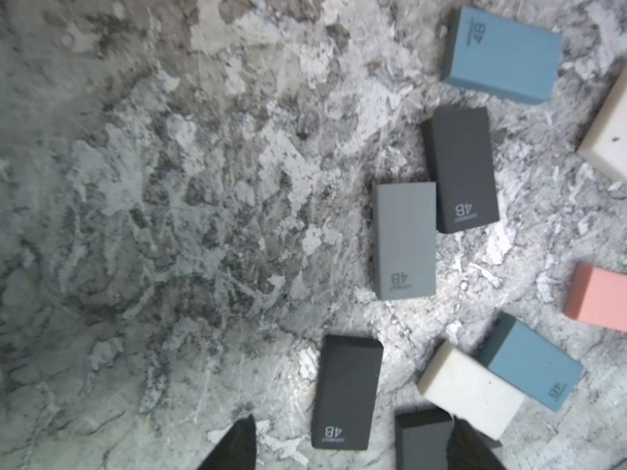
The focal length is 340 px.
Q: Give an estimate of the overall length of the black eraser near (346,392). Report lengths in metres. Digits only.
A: 0.046
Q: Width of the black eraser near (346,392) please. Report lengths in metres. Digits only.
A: 0.025
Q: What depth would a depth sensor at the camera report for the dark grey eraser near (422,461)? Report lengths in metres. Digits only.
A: 0.081
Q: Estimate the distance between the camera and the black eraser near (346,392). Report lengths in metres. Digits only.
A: 0.141
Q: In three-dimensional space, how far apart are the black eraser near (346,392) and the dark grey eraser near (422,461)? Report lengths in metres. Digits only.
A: 0.063
